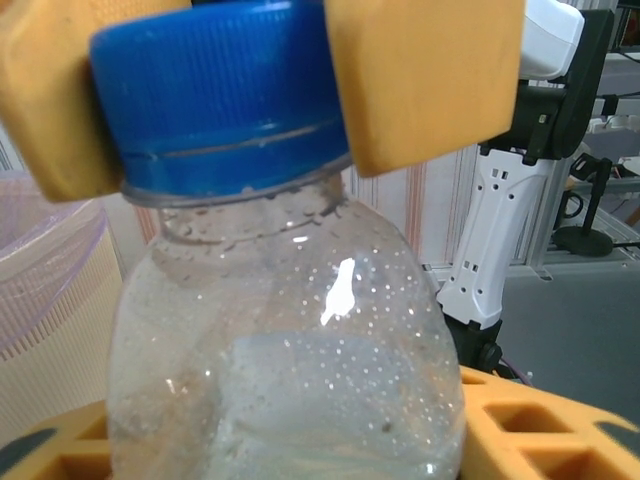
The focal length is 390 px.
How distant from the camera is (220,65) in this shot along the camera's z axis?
36 mm

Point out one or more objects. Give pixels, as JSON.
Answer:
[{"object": "blue cap", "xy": [221, 90]}, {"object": "clear plastic bottle", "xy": [291, 380]}]

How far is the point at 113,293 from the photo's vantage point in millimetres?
411

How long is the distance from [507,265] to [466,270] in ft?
0.145

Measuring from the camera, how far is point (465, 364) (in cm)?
45.1

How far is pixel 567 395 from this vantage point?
533mm

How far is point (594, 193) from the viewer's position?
810 millimetres

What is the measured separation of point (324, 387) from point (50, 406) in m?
0.465

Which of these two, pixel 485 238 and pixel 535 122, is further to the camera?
pixel 485 238

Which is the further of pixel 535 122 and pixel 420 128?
pixel 535 122

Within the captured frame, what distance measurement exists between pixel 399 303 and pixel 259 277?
2.2cm

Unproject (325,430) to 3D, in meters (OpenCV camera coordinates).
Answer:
(0.001, 0.025, 0.051)

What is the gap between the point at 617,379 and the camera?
1.784ft

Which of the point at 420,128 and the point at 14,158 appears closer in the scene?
the point at 420,128

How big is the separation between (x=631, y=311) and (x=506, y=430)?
0.780 meters

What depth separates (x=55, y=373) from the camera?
0.377 m

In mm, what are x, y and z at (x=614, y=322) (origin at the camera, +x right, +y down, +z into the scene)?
(494, 141, 638)

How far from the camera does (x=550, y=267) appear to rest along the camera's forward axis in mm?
781
